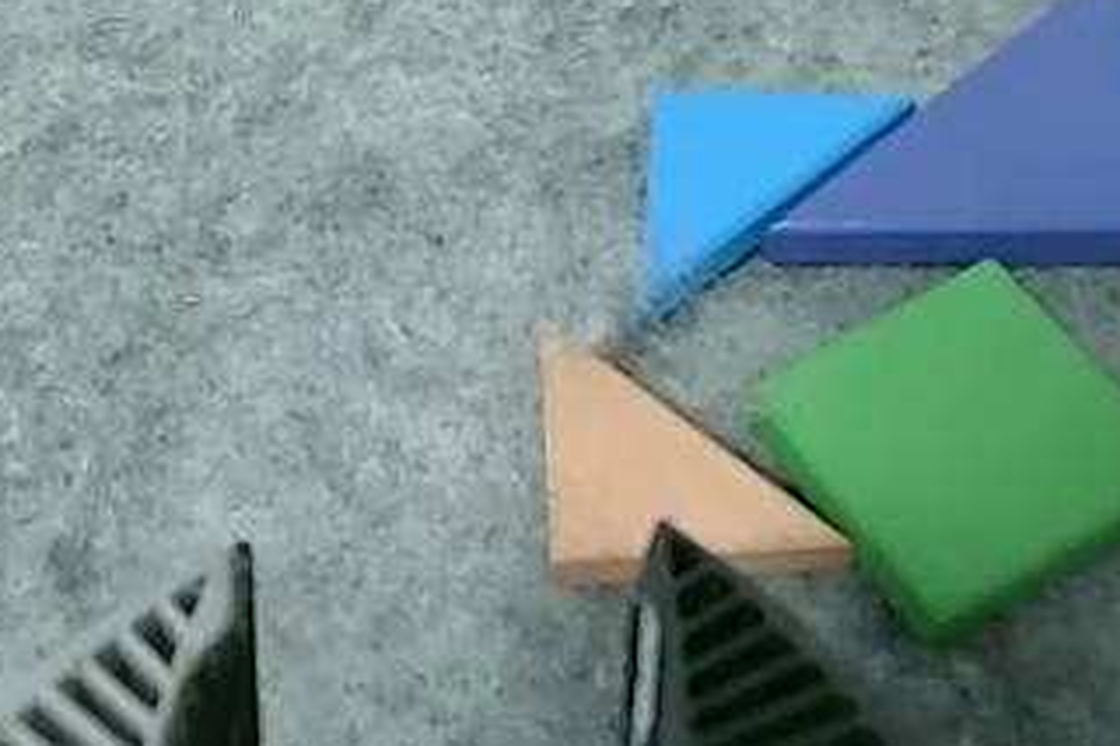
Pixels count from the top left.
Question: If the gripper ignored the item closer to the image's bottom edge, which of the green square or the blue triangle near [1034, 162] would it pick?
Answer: the blue triangle

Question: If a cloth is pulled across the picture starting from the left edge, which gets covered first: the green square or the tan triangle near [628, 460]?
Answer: the tan triangle

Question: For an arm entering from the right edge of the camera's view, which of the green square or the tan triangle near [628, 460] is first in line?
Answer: the green square

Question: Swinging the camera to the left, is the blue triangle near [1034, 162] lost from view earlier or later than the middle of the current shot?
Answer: earlier

